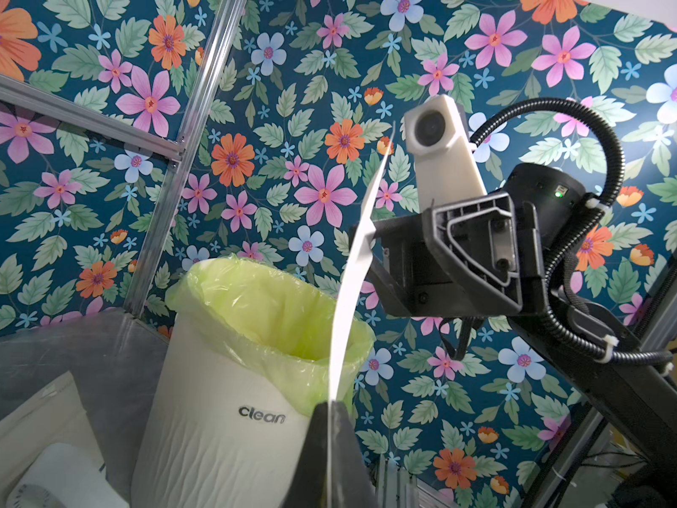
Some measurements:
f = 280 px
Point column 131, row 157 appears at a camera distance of 60.5cm.
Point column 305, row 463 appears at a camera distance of 6.8cm.
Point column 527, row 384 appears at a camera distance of 58.4cm.
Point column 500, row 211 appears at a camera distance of 17.1cm.
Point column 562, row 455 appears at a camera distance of 55.6cm.
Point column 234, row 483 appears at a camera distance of 31.8cm.
